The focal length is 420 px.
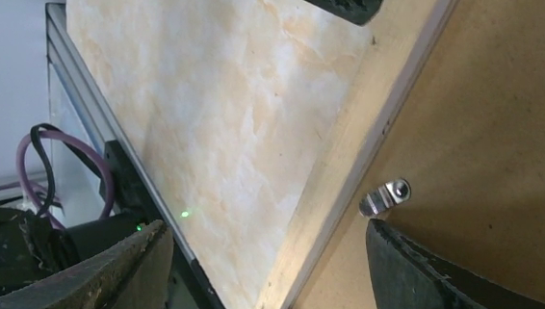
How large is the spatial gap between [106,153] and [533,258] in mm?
361

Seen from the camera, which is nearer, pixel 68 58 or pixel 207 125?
pixel 207 125

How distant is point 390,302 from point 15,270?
0.796 ft

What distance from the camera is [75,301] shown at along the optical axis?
7.8 centimetres

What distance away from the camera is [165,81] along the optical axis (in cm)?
28.5

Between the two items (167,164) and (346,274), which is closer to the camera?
(346,274)

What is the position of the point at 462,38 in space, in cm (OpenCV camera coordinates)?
(5.1, -3.1, 11.2)

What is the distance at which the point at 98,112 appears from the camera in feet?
1.354

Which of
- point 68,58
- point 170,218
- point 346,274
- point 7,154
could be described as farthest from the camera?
point 7,154

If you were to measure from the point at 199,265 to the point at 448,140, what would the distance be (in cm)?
22.7

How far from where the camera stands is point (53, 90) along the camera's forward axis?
21.21 inches

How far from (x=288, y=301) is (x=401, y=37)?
0.431 feet

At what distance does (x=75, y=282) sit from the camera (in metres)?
0.088

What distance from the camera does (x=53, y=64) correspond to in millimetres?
510

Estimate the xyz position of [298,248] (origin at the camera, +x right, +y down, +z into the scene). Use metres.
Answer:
(0.011, 0.040, 0.173)

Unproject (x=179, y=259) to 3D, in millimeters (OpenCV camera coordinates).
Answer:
(-71, 80, 316)

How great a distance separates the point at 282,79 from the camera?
189 millimetres

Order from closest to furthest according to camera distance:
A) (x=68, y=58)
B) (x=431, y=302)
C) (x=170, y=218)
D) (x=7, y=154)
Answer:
(x=431, y=302), (x=170, y=218), (x=68, y=58), (x=7, y=154)

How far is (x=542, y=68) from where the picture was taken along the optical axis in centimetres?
9.8

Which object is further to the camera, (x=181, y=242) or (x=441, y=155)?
(x=181, y=242)

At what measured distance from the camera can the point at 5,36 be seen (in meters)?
0.482

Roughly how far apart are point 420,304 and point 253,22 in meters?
0.148

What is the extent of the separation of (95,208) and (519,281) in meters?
0.444
